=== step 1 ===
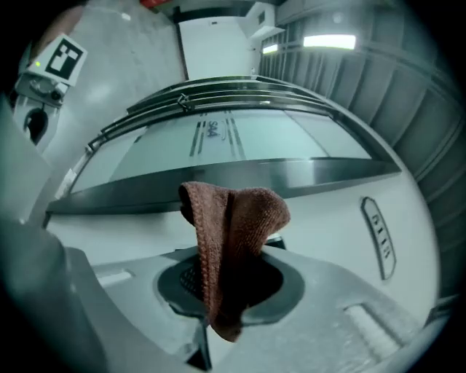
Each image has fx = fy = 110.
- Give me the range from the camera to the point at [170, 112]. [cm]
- 74.0 centimeters
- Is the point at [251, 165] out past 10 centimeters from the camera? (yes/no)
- yes
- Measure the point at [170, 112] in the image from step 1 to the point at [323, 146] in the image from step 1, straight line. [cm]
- 110.7 centimeters
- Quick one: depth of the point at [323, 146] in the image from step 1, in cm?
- 47.4 centimeters
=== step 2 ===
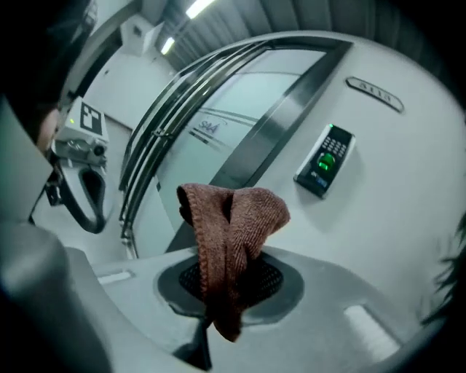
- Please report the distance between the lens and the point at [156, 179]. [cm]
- 82.5 centimeters
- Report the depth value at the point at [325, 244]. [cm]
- 17.1 centimeters
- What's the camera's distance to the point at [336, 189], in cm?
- 19.1 centimeters
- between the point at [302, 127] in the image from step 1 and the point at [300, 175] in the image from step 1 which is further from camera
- the point at [302, 127] in the image from step 1
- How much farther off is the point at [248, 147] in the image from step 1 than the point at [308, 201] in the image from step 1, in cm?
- 21.8 centimeters
